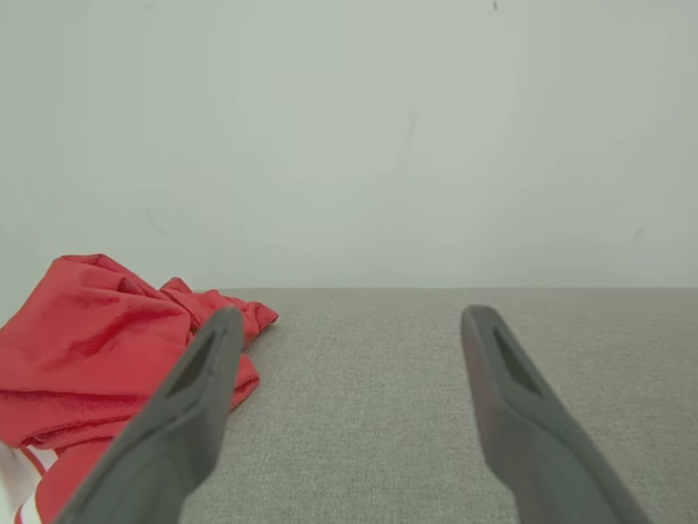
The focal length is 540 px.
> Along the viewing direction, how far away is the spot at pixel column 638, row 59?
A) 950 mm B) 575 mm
B
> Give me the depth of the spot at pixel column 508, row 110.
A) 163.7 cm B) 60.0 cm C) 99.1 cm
B
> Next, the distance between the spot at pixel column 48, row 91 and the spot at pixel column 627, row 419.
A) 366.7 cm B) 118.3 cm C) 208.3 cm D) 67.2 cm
D
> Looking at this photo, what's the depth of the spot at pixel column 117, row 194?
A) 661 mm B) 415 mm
A
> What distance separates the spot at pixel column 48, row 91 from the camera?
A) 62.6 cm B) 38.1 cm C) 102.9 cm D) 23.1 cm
A
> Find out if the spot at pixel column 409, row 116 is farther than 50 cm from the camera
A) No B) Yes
B
